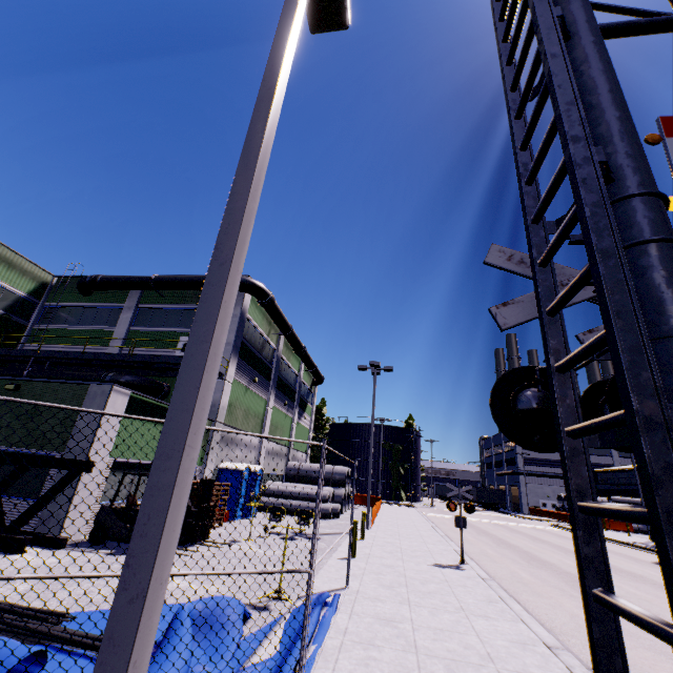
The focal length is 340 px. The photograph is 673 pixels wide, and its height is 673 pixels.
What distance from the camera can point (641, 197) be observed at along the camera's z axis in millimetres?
2379

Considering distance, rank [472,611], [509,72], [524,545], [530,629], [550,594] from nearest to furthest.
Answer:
[509,72]
[530,629]
[472,611]
[550,594]
[524,545]

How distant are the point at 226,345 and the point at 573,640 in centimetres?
1962

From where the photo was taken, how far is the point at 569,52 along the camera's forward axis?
3191 millimetres

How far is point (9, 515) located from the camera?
11156mm

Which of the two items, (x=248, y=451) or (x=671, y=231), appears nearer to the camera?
(x=671, y=231)

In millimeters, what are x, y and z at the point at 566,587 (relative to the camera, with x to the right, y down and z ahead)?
(8263, 9019, 12102)

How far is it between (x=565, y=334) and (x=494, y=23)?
14.7 ft

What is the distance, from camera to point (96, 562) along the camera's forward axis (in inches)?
361

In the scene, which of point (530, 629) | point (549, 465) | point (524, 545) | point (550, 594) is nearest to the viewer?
point (530, 629)

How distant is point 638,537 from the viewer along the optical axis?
32375 mm

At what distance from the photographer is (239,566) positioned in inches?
399

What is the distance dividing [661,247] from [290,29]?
3995 mm

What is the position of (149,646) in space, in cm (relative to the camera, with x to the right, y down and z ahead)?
(-95, 157, 171)

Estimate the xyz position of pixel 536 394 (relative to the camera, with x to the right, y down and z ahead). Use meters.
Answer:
(1.63, 0.47, 2.73)

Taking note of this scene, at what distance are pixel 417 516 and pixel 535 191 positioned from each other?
33393 mm

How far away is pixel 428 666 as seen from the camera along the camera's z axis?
207 inches

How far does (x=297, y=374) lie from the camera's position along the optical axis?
120 feet

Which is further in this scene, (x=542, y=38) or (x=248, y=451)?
(x=248, y=451)

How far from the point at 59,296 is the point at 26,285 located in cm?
192

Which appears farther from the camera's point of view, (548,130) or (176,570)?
(176,570)

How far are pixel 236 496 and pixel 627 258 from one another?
20443 millimetres

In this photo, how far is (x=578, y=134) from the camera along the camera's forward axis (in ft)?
8.00
